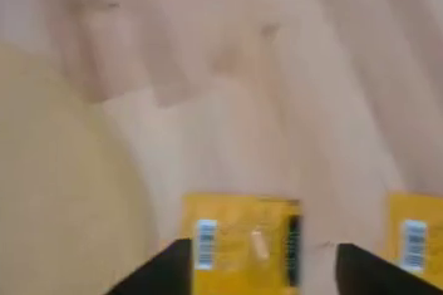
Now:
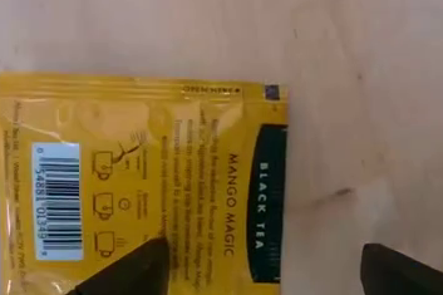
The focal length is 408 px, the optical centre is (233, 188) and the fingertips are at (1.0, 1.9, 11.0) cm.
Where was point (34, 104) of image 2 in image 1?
[200, 204]
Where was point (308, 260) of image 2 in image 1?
[311, 276]
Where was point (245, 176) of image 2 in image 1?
[282, 236]
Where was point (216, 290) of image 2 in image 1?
[268, 290]
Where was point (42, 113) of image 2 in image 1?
[203, 208]
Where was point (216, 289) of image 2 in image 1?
[268, 289]
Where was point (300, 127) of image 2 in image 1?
[308, 216]
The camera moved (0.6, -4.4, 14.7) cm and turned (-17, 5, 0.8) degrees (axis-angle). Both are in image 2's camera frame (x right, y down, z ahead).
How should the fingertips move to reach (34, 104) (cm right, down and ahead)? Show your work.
Match in image 1: (200, 204)
Lens distortion: small
With the camera's turn undone = (200, 204) rotated by (17, -5, -0.8) degrees = (161, 81)
Disparity in x = 161 - 34 = 127 px
Pixels from centre = 161 - 233 = -72 px
Depth = (focal length × move right - pixels from centre × move ahead) / disparity = (408 × 0.6 - (-72) × 14.7) / 127 = (244.8 - (-1058.4)) / 127 = 1303.2 / 127 = 10.3 cm
Right of the camera = (x - centre x) × depth / focal length = (34 - 233) × 10.3 / 408 = -5.0 cm
Down from the camera = (y - centre y) × depth / focal length = (104 - 188) × 10.3 / 408 = -2.1 cm
From the fingertips = (right, down, depth) - fingertips = (-5.0, -2.1, 10.3) - (1.0, 1.9, 11.0) = (-6.0, -4.0, -0.7) cm
Between the fingers? no
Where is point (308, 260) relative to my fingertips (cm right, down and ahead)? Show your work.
Match in image 1: (311, 276)
Lens distortion: small
With the camera's turn undone = (311, 276) rotated by (17, -5, -0.8) degrees = (274, 152)
Disparity in y = 152 - 260 = -108 px
Pixels from centre = 152 - 188 = -36 px
Depth = (focal length × move down - pixels from centre × move ahead) / disparity = (408 × (-4.4) - (-36) × 14.7) / (-108) = (-1795.2 - (-529.2)) / (-108) = -1266 / (-108) = 11.7 cm
Right of the camera = (x - centre x) × depth / focal length = (308 - 233) × 11.7 / 408 = 2.2 cm
Down from the camera = (y - centre y) × depth / focal length = (260 - 188) × 11.7 / 408 = 2.1 cm
From the fingertips = (right, down, depth) - fingertips = (2.2, 2.1, 11.7) - (1.0, 1.9, 11.0) = (1.2, 0.2, 0.7) cm
Between the fingers? maybe
